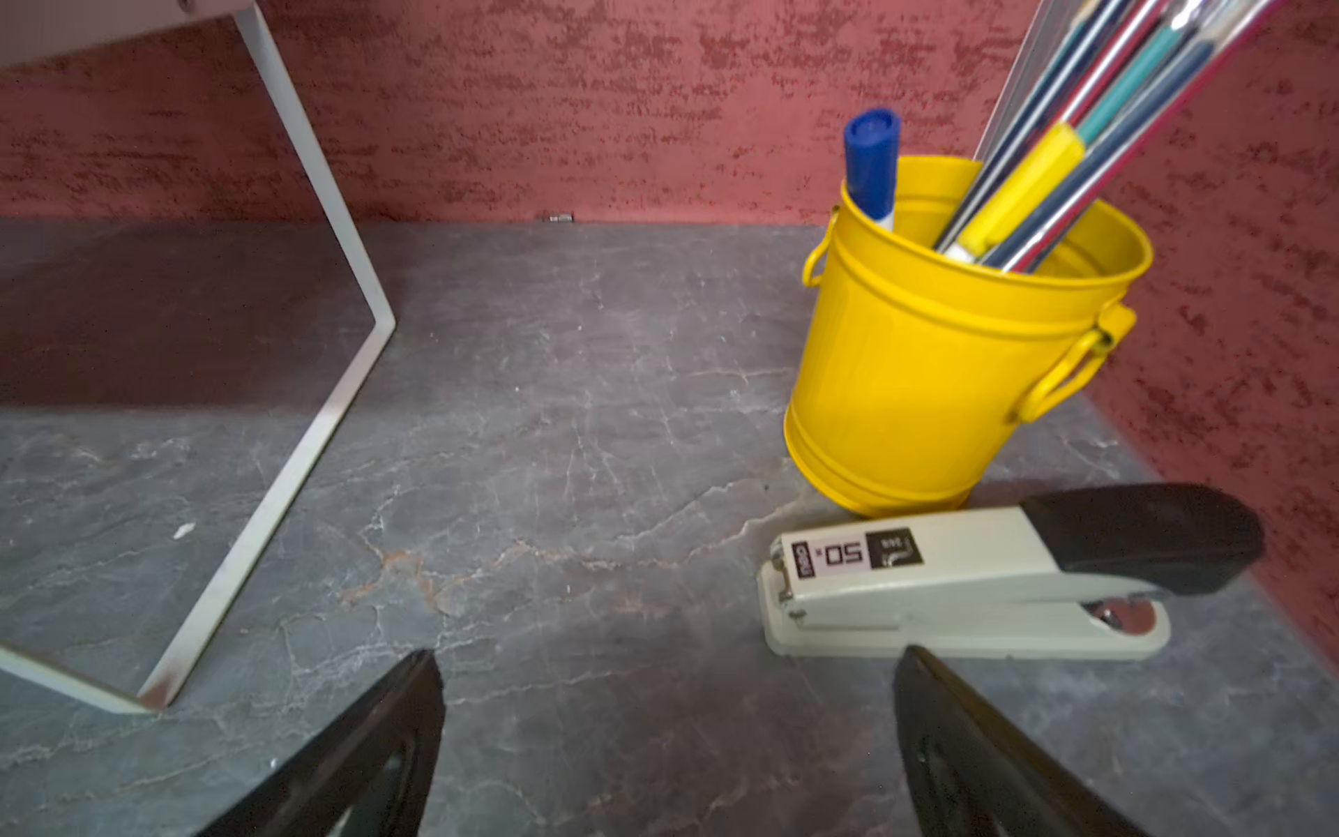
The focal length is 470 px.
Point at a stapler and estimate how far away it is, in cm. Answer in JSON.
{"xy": [1043, 577], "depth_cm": 14.9}
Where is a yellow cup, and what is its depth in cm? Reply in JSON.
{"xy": [946, 350], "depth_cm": 15.5}
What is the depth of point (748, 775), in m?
0.149
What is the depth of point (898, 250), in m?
0.149
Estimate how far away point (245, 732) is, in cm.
15.3
